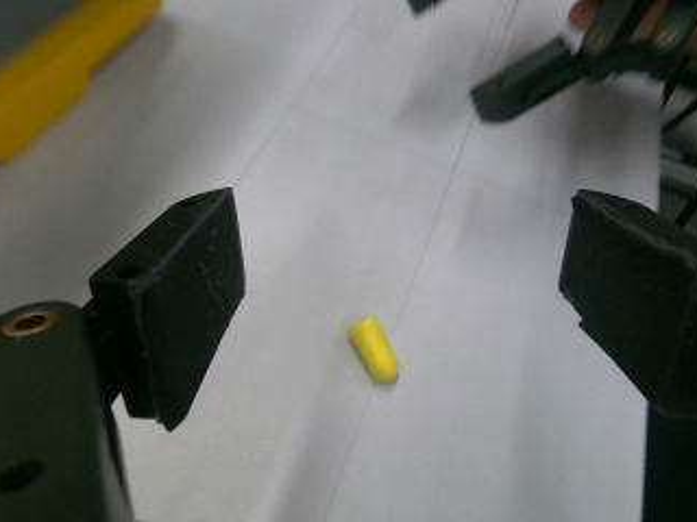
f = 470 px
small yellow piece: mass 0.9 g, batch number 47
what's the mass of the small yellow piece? the small yellow piece has a mass of 0.9 g.
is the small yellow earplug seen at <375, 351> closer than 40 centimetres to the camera Yep.
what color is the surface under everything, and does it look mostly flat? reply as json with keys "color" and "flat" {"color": "white", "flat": true}
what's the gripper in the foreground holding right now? nothing, its jaws are open
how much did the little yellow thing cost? can't tell from the photo
